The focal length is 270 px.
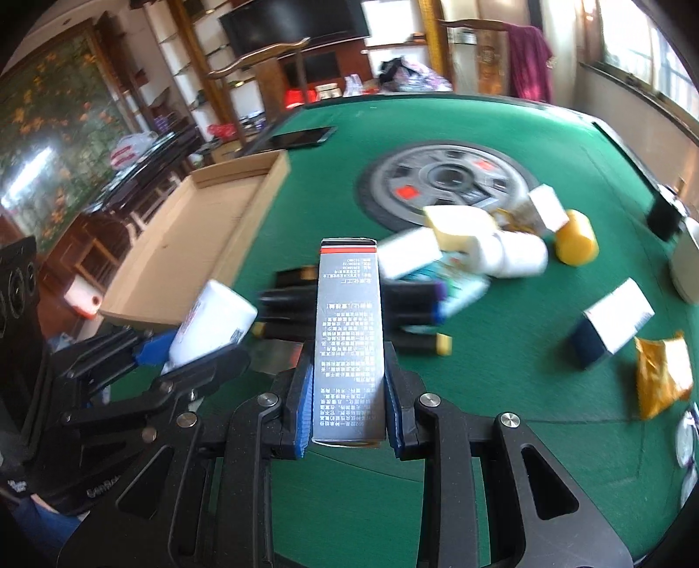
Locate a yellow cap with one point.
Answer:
[577, 238]

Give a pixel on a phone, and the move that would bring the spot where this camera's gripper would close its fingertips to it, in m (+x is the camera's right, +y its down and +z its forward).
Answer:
(302, 137), offset (-0.083, -0.318, 0.330)

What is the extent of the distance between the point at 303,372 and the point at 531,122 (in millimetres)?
588

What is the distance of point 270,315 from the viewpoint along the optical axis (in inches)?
8.31

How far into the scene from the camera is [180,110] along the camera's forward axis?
7.279 feet

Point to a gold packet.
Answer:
[660,375]

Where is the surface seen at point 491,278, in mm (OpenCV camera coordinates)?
(119, -6, 198)

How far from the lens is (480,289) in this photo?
0.587 feet

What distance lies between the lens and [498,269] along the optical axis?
170mm

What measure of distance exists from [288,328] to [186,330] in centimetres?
8.6

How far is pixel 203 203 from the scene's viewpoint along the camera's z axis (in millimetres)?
381

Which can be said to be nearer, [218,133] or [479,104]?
[479,104]

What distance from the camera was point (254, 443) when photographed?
0.061 meters

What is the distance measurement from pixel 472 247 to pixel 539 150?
0.299 m

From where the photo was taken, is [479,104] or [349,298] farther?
[479,104]

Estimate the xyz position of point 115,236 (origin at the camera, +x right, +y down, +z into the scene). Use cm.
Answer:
(-227.1, -47.9, 192.0)

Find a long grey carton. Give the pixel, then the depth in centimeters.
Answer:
[348,332], 10.2 centimeters

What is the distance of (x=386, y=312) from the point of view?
170mm

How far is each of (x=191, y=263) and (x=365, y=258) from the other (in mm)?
264

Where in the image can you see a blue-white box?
[612,323]

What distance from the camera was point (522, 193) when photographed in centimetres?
24.9

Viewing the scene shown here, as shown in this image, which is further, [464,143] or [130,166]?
[130,166]
